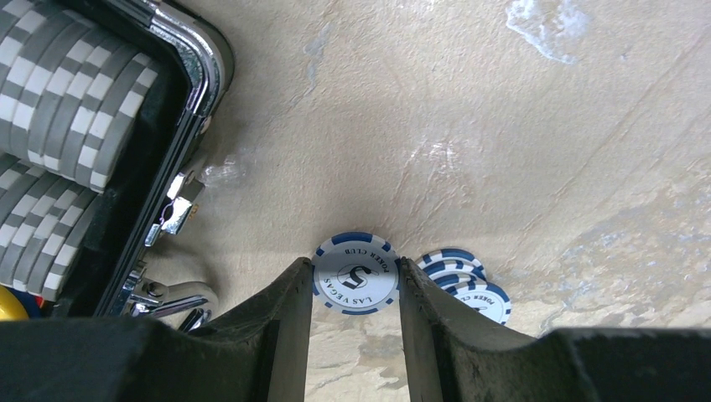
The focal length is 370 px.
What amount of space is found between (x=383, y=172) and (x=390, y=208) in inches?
0.67

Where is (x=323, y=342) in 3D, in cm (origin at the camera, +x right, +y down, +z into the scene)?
(-2.0, 7.1, 19.0)

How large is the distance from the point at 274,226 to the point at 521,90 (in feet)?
0.36

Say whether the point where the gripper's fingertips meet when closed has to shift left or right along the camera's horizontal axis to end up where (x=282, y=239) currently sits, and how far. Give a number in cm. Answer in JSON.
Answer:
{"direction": "left", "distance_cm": 3.2}

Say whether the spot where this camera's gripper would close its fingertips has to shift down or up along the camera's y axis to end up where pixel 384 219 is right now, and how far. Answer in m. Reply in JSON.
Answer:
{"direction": "up", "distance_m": 0.021}

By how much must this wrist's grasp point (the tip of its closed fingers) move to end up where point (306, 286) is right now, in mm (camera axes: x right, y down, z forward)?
(-15, -2, -39)

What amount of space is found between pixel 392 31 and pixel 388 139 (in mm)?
38

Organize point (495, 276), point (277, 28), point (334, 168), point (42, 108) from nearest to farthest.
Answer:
1. point (42, 108)
2. point (277, 28)
3. point (334, 168)
4. point (495, 276)

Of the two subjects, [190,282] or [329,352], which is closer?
[190,282]

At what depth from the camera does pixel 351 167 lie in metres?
0.14

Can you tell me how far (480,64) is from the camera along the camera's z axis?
0.13m

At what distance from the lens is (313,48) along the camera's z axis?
121 millimetres

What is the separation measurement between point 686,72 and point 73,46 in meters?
0.20

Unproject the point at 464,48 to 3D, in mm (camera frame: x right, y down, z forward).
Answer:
(35, -55, 125)

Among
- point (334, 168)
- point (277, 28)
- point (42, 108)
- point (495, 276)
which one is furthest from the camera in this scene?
point (495, 276)

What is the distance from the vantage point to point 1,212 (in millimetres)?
93

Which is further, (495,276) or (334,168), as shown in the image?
(495,276)

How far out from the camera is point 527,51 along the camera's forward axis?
128 mm

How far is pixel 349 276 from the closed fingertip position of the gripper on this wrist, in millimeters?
5

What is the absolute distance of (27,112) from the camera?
78mm

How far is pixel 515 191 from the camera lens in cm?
15.5

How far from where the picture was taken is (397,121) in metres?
0.14

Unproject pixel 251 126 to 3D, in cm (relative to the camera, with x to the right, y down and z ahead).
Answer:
(-4.0, -2.9, 13.2)

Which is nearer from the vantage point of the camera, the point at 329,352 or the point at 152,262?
the point at 152,262

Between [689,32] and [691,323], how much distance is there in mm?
171

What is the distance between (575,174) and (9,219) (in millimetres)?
193

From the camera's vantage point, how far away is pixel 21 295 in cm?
11.9
